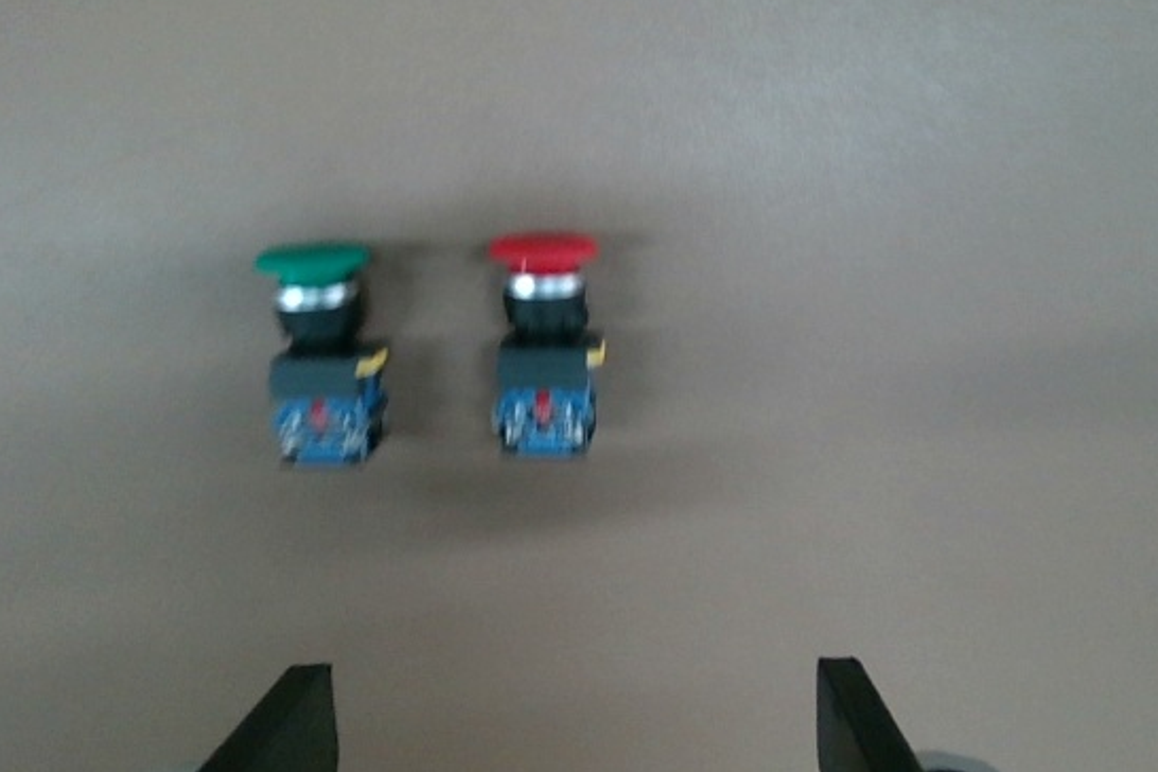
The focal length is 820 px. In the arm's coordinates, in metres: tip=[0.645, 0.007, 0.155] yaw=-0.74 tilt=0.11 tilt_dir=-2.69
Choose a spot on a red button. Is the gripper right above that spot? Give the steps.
Red button: pixel (544, 346)
Where the gripper would land: (615, 435)
Offset right in the picture ≈ -0.024 m
Offset up in the picture ≈ 0.041 m
Picture right, in the arm's axes = (cos(yaw), sin(yaw)) = (cos(-0.74), sin(-0.74)) = (0.738, -0.674)
Picture up, in the arm's axes = (-sin(yaw), cos(yaw)) = (0.674, 0.738)
Move = offset right × picture right + offset up × picture up = -0.024 × (0.738, -0.674) + 0.041 × (0.674, 0.738) = (0.010, 0.046) m
Target = tip + move = (0.645, 0.007) + (0.010, 0.046) = (0.655, 0.053) m
Distance to move = √(0.010² + 0.046²) = 0.047 m
Lined up (within 0.02 m)? 0.047 ≥ 0.02, so no
